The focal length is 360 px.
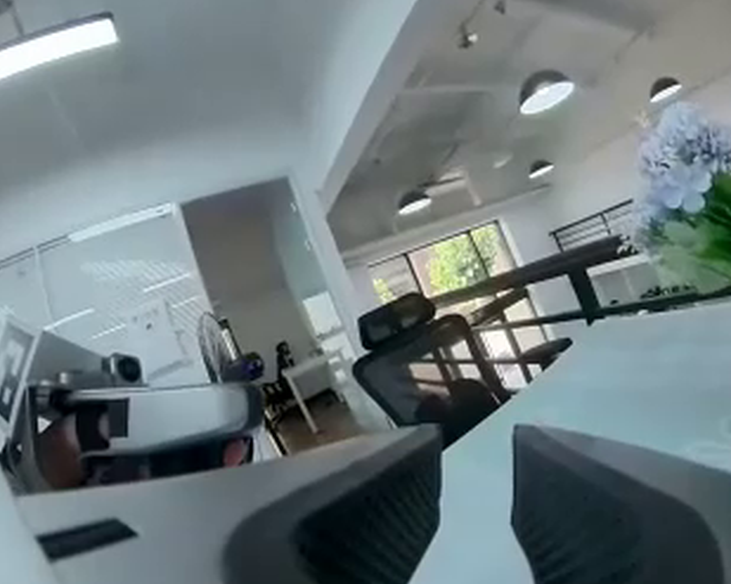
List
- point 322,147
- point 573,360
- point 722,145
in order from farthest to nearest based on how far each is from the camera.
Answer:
point 322,147
point 573,360
point 722,145

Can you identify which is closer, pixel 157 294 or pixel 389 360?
pixel 389 360

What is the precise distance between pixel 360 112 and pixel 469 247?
12.900ft

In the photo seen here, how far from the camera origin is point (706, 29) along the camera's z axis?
256.5cm

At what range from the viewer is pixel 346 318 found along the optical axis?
3000mm

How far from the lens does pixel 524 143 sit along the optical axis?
5115 mm

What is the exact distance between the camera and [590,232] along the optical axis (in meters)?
5.140

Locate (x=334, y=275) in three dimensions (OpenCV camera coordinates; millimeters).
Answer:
(-253, -133, 2998)

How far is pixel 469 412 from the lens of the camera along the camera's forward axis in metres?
1.307

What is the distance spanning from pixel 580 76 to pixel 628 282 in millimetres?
3288

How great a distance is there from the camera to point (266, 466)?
3.27 inches

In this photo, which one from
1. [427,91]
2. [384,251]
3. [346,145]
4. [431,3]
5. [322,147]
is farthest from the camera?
[384,251]

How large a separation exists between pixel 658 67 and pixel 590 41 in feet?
4.191

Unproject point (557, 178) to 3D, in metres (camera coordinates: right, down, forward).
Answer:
(3.291, -1.984, 5.389)

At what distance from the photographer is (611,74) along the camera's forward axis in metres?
4.055

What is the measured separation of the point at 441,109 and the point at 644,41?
3408 mm

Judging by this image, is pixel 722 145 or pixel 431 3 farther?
pixel 431 3

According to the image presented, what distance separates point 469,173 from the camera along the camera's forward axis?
5.423 meters

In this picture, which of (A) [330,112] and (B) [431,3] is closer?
(B) [431,3]

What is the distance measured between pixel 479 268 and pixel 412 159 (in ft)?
6.682

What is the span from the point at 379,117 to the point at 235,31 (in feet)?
5.624

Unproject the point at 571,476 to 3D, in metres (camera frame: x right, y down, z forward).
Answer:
(0.046, 0.046, 0.072)

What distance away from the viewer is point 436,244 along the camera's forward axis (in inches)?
216.52
